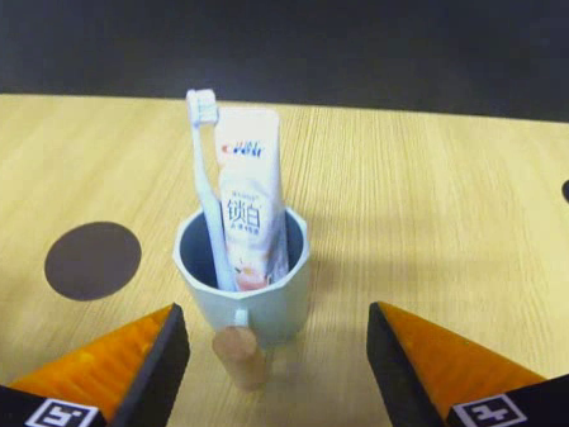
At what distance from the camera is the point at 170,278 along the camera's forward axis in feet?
1.027

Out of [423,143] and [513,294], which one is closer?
[513,294]

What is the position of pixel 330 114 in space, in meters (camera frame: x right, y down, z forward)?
(0.054, -0.129, 0.461)

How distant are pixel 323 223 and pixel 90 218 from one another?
217 mm

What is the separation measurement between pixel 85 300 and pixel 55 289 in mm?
34

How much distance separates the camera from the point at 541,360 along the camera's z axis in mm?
236

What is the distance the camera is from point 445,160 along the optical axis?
15.56 inches

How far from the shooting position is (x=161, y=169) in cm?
40.6

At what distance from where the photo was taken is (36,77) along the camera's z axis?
1.637 ft

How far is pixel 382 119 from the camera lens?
449 mm

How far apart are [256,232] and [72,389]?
144mm

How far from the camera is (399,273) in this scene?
308 millimetres

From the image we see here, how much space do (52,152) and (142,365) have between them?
1.380 feet

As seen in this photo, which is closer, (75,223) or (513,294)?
(513,294)

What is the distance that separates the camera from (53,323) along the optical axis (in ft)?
0.910

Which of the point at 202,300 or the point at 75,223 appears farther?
the point at 75,223

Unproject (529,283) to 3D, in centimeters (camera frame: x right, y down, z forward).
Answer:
(19.6, 7.3, 28.5)

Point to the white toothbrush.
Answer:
[207,191]
